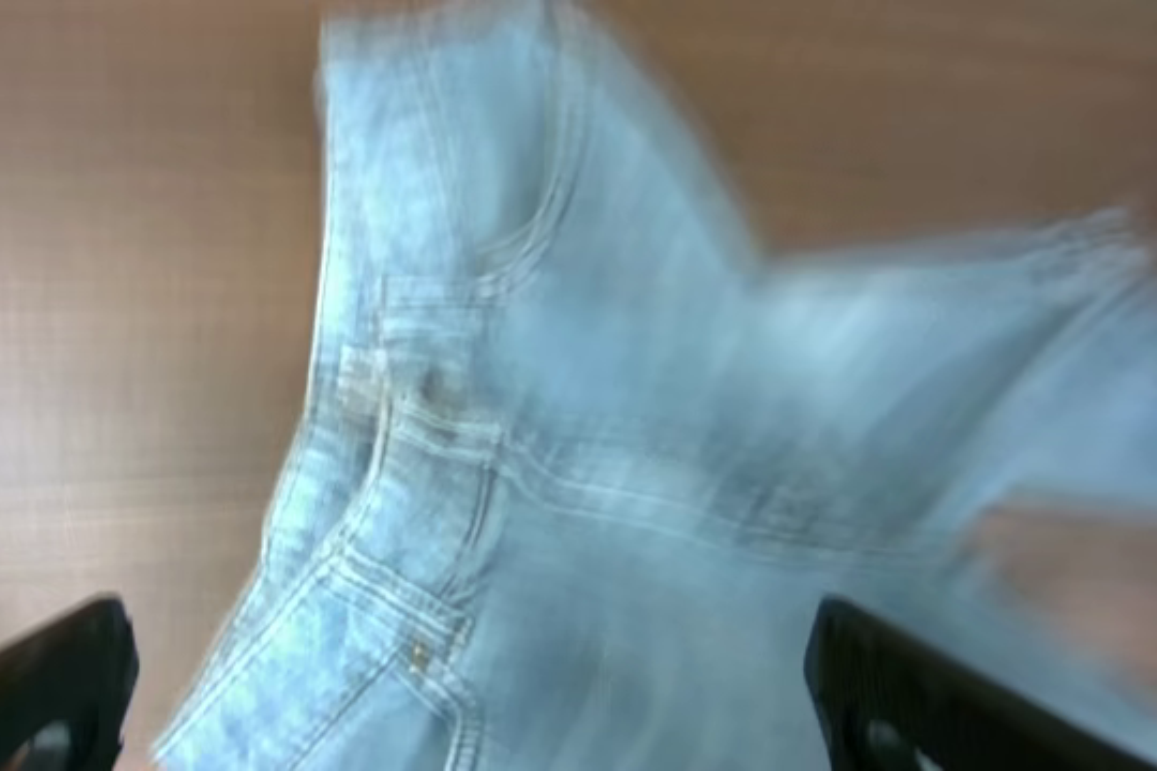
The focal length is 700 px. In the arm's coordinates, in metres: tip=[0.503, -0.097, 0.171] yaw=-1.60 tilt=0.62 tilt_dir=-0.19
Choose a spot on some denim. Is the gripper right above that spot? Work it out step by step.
Denim: at (650, 435)
Spot straight below the gripper: (420, 542)
Gap right in the image ≈ 0.095 m
Gap up in the image ≈ 0.044 m
Image right, in the arm's axes = (cos(yaw), sin(yaw)) = (cos(-1.60), sin(-1.60)) = (-0.029, -1.000)
Image up, in the arm's axes = (-sin(yaw), cos(yaw)) = (1.000, -0.029)
Move = gap right · image right + gap up · image up = 0.095 · (-0.029, -1.000) + 0.044 · (1.000, -0.029) = (0.041, -0.096) m
Goal = tip + move = (0.503, -0.097) + (0.041, -0.096) = (0.544, -0.193) m
Length of the move = √(0.041² + (-0.096)²) = 0.104 m
Lined up (within 0.02 m)? 0.104 ≥ 0.02, so no
